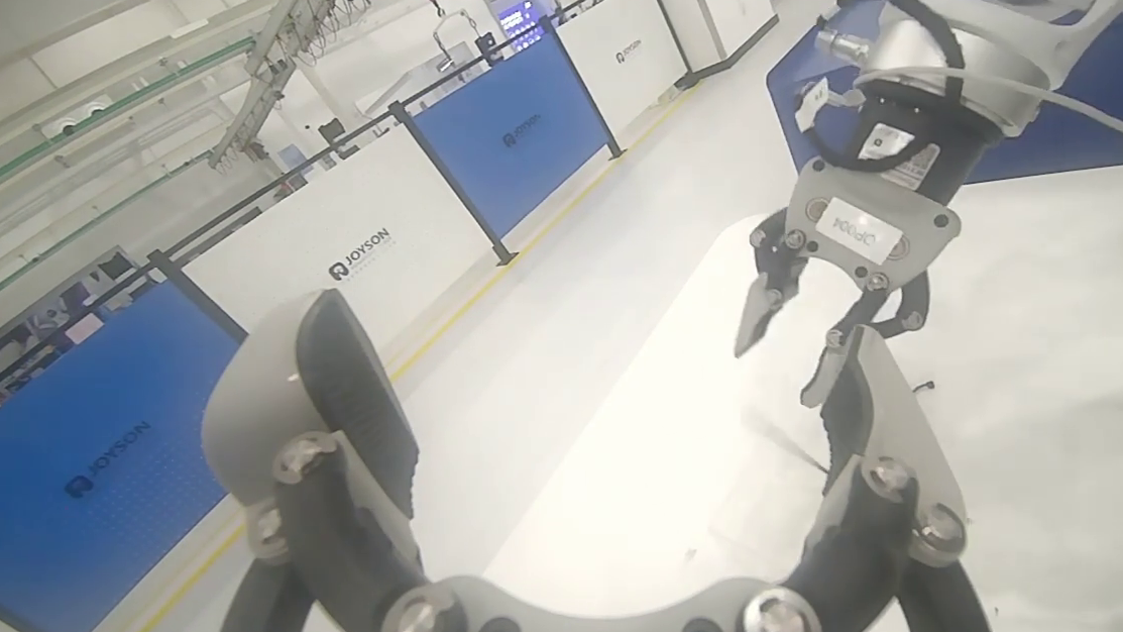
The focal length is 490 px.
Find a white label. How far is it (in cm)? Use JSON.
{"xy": [845, 224], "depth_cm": 23.1}
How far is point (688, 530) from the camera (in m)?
0.375
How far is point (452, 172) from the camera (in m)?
3.086
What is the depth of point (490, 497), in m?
1.554
